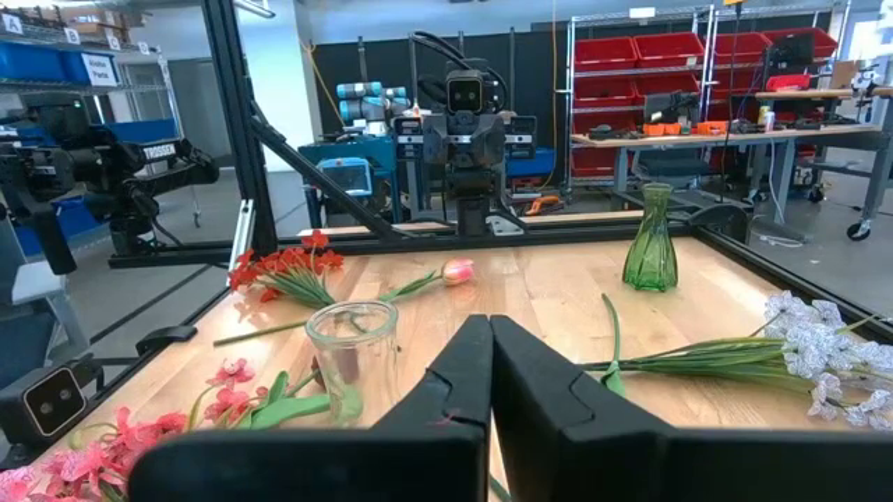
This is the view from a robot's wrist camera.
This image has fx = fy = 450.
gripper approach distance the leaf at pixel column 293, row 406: 21 cm
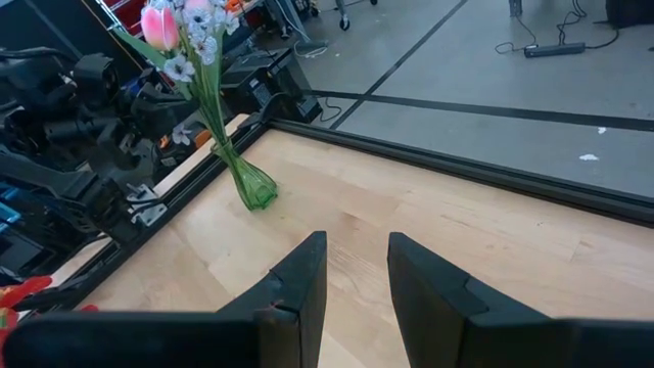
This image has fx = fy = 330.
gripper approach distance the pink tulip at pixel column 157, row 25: 31 cm
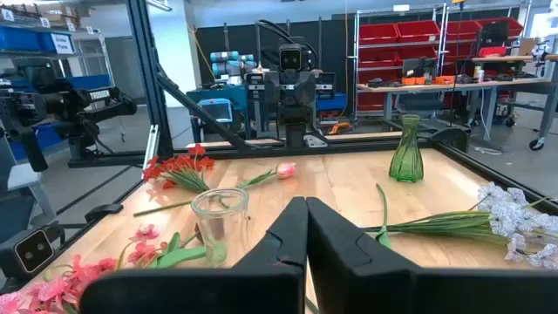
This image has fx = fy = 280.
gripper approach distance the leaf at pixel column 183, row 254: 21 cm
